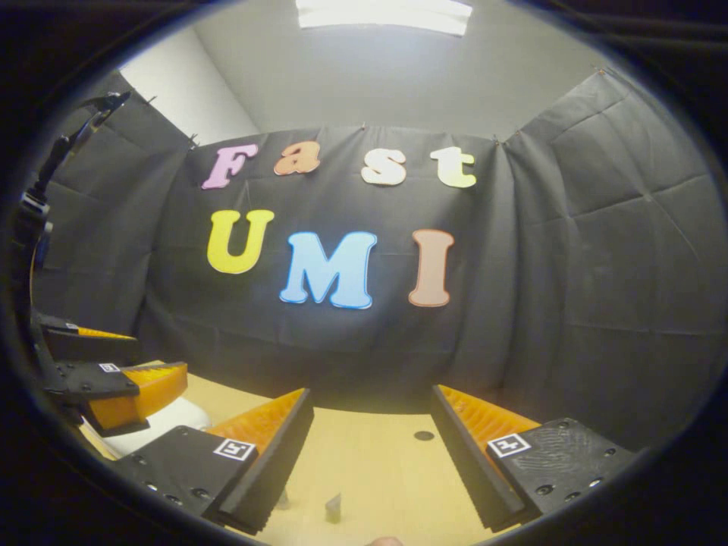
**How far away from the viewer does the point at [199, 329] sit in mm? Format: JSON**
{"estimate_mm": 832}

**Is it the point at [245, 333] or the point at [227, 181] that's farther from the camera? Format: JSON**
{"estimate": "point at [227, 181]"}

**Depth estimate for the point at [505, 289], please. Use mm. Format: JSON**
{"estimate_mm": 767}

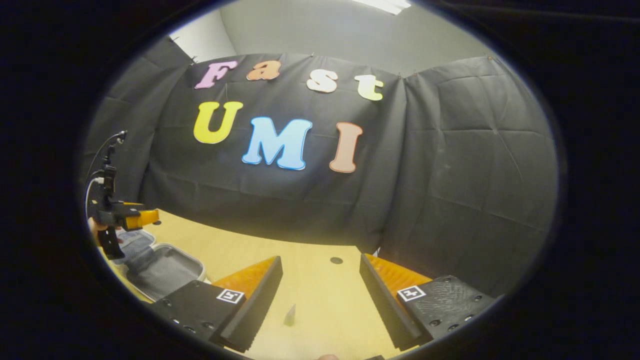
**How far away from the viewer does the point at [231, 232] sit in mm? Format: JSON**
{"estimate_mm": 629}

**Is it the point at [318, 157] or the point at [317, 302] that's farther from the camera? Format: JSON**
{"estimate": "point at [318, 157]"}

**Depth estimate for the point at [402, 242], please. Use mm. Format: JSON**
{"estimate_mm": 698}

